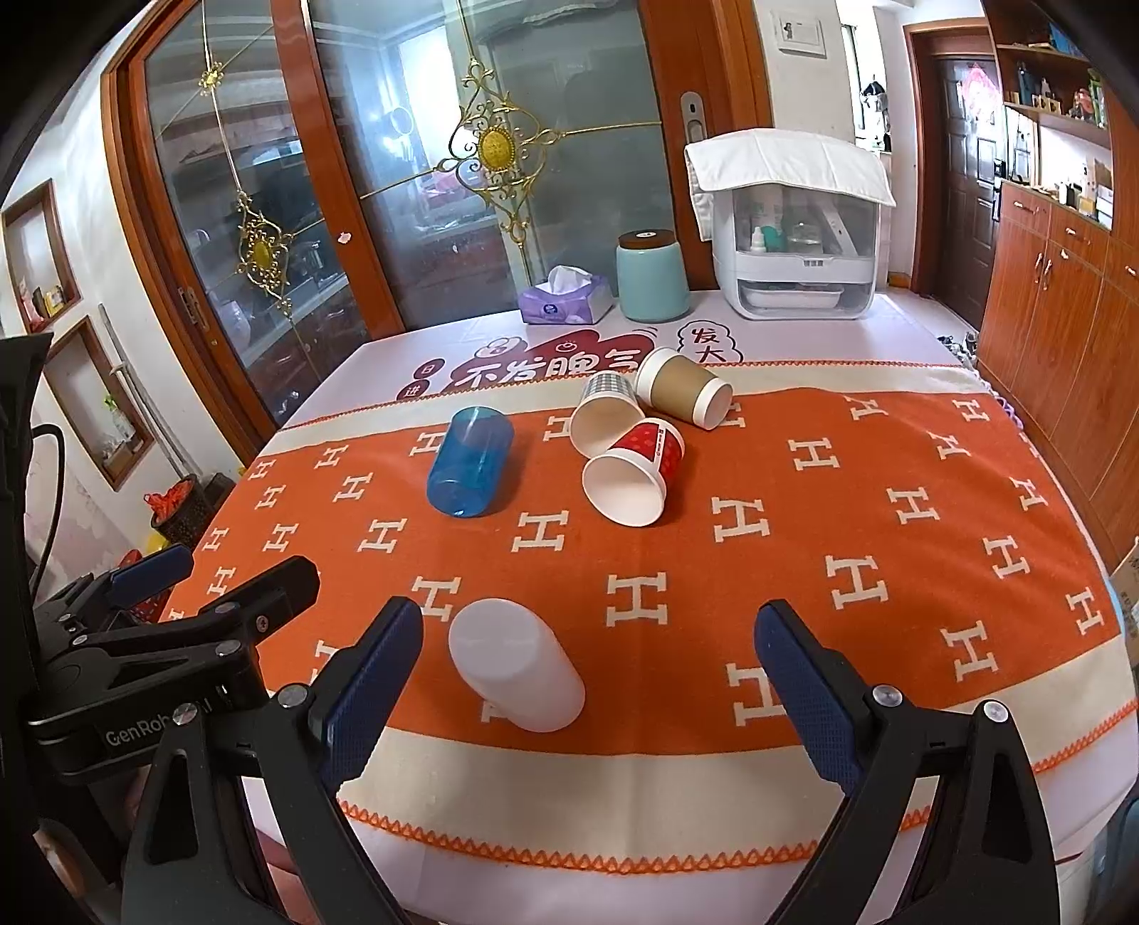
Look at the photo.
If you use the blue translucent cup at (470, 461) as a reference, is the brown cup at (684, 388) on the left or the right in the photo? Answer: right
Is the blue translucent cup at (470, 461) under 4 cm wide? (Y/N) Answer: N
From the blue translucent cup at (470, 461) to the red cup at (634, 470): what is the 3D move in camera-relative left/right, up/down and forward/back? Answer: right by 14.8 cm, down by 1.1 cm and back by 5.1 cm
